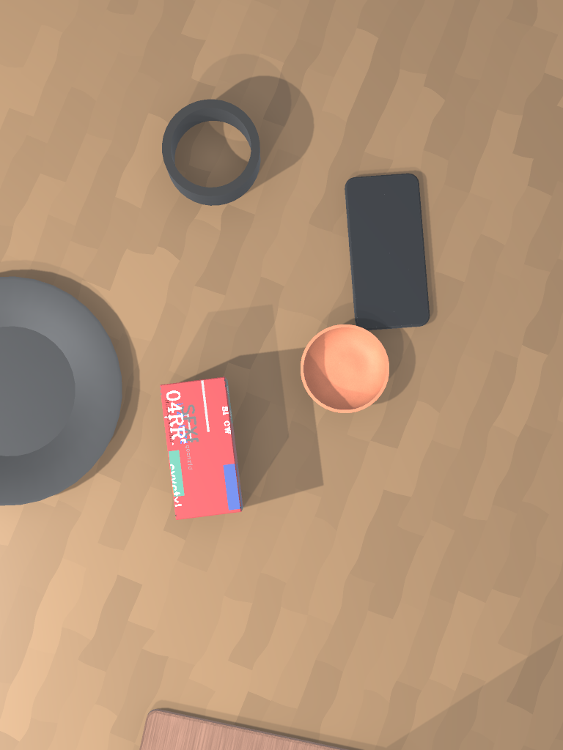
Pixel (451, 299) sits 124 centimetres from the camera.
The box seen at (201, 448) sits 116 centimetres from the camera.
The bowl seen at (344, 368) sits 123 centimetres from the camera.
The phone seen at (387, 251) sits 123 centimetres from the camera.
